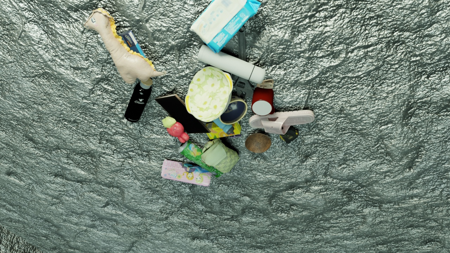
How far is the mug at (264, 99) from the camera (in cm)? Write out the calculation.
Opposite edges: (262, 88), (262, 115)
Actual size across the line of sight ≈ 9.7 cm
Apparent size = 115 - 88 = 27 px
Focal length ≈ 320 px
Distance from the camera = focal length * actual size / apparent size = 320 * 9.7 / 27 = 115.0 cm
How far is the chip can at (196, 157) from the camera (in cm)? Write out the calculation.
Opposite edges: (181, 144), (223, 173)
Actual size across the line of sight ≈ 22.1 cm
Apparent size = sqrt((223 - 181)^2 + (173 - 144)^2) = 51 px
Distance from the camera = focal length * actual size / apparent size = 320 * 22.1 / 51 = 138.7 cm
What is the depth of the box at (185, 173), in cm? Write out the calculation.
Opposite edges: (161, 168), (211, 178)
Actual size across the line of sight ≈ 23.6 cm
Apparent size = sqrt((211 - 161)^2 + (178 - 168)^2) = 51 px
Distance from the camera = focal length * actual size / apparent size = 320 * 23.6 / 51 = 148.1 cm
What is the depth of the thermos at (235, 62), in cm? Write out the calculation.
Opposite edges: (198, 51), (264, 77)
Actual size across the line of sight ≈ 22.9 cm
Apparent size = sqrt((264 - 198)^2 + (77 - 51)^2) = 71 px
Distance from the camera = focal length * actual size / apparent size = 320 * 22.9 / 71 = 103.2 cm
